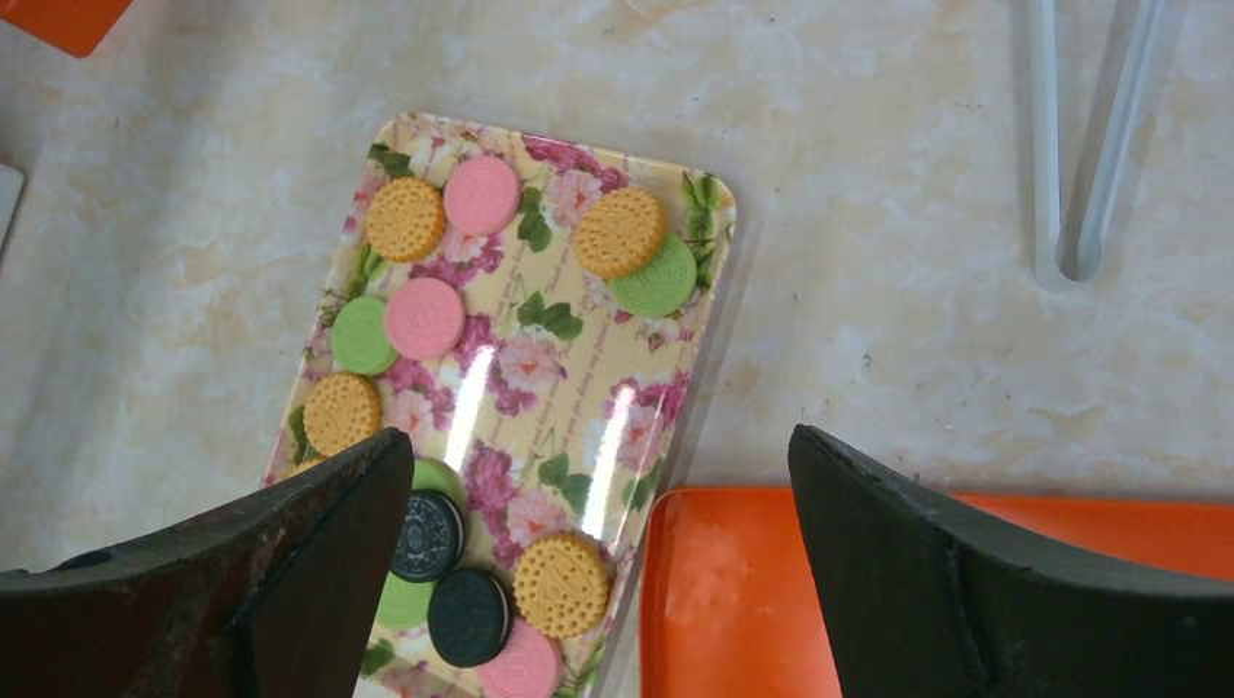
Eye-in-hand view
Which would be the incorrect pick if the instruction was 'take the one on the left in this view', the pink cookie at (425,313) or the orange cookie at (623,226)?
the orange cookie
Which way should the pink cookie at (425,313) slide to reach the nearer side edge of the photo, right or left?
left
